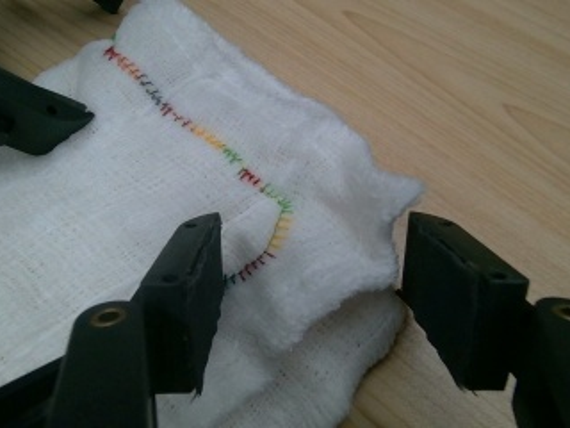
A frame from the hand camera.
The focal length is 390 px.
closest to lens, pixel [446, 132] or the cloth at [171, 205] ... The cloth at [171, 205]
pixel [97, 100] distance from the cloth at [171, 205] ... 4.0 cm
farther from viewpoint pixel [97, 100] vs pixel [526, 113] ... Pixel [526, 113]
distance from camera to pixel [143, 368] ... 5.2 cm
pixel [164, 65] z distance from camera ... 11.3 cm
pixel [31, 236]-pixel [296, 31] closer to camera ... Pixel [31, 236]
measured distance pixel [446, 132] to pixel [143, 368] ... 12.5 cm
